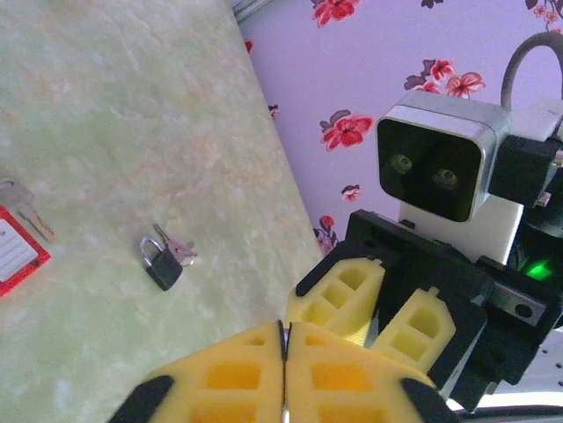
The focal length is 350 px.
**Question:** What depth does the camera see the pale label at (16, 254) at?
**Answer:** The depth is 21.2 centimetres.

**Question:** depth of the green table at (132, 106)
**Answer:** That's 38.3 centimetres.

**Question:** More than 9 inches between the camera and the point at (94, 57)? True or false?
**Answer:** true

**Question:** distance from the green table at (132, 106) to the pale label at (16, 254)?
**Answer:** 22.3 centimetres or so.

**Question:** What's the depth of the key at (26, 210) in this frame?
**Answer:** 24.6 centimetres or so.

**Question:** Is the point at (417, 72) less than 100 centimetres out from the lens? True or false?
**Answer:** true

